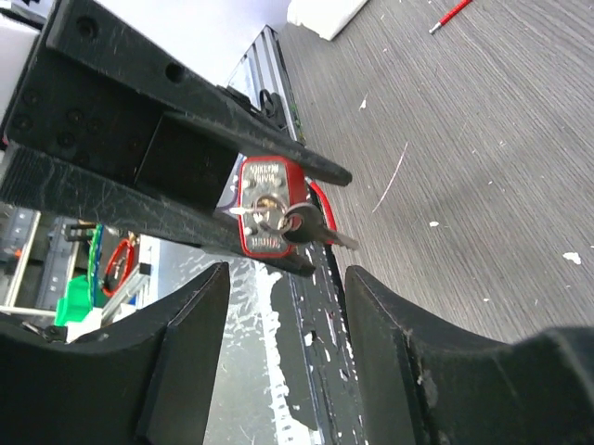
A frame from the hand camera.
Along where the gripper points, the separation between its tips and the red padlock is 0.005 m.
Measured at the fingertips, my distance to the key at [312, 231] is 0.035 m.
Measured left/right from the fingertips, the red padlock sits 0.004 m to the left.
